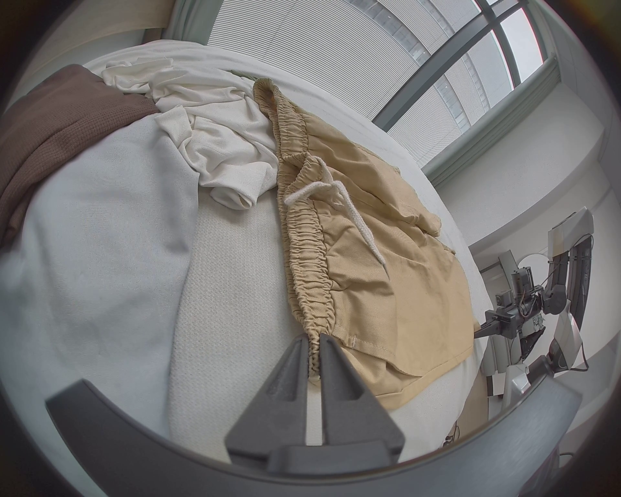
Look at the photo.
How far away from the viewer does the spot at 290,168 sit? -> 148 mm.
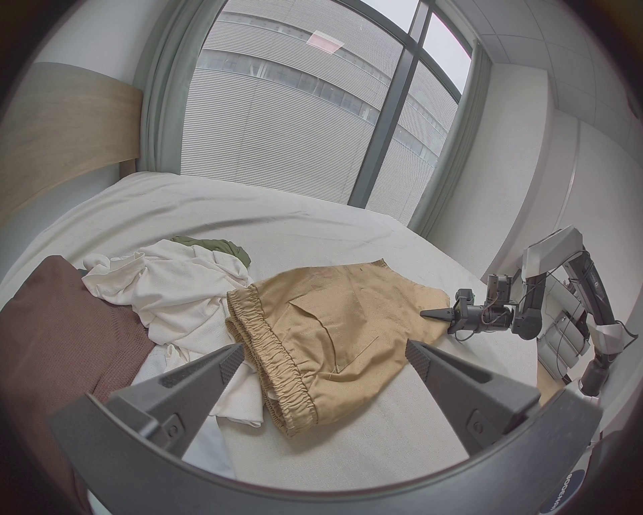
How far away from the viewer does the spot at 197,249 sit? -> 265 mm.
